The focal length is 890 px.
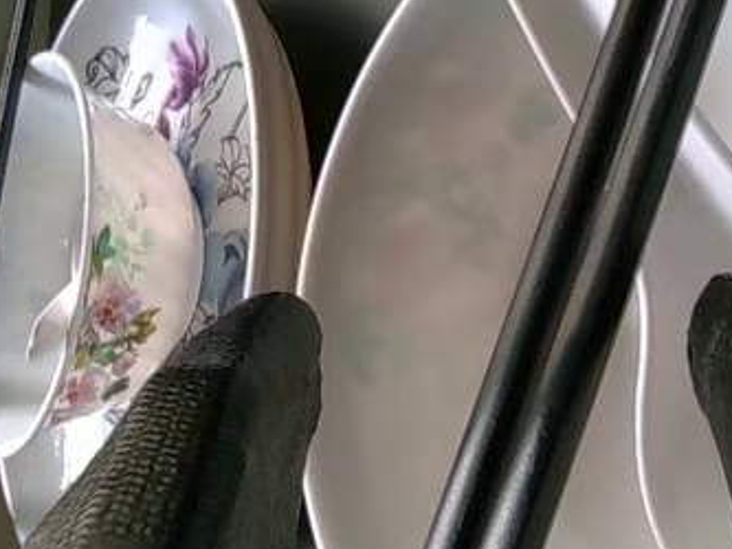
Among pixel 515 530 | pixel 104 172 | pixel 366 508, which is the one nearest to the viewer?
pixel 515 530

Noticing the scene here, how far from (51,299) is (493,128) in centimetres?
21.3

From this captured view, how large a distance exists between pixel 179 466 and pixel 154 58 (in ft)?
0.893

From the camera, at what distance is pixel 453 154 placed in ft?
0.570

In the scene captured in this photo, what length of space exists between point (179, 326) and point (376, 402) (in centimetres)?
13.4

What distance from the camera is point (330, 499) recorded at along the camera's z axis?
0.162 metres

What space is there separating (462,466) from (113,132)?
0.759ft

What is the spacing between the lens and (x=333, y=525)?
0.160m

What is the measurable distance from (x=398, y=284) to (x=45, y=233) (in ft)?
0.660

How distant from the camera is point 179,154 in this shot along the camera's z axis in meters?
0.310

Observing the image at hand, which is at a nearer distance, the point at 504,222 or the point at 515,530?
the point at 515,530

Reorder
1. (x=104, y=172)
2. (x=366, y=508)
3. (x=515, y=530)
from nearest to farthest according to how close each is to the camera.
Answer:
(x=515, y=530)
(x=366, y=508)
(x=104, y=172)

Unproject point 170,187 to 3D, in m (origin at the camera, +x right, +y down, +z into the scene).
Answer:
(-0.063, -0.028, 0.293)

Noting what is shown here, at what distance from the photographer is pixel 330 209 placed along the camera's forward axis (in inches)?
6.69

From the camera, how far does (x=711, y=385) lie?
0.315 ft

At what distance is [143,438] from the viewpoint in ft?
0.229

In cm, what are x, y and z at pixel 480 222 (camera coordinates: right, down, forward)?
(2.3, -1.1, 17.9)

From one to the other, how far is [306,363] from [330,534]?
0.240ft

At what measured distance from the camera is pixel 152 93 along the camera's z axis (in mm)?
321

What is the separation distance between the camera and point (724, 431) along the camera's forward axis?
9.3cm

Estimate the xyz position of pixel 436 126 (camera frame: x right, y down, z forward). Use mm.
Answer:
(14, -29, 171)

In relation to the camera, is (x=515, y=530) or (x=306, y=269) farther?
(x=306, y=269)

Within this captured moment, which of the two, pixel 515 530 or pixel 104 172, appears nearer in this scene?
pixel 515 530
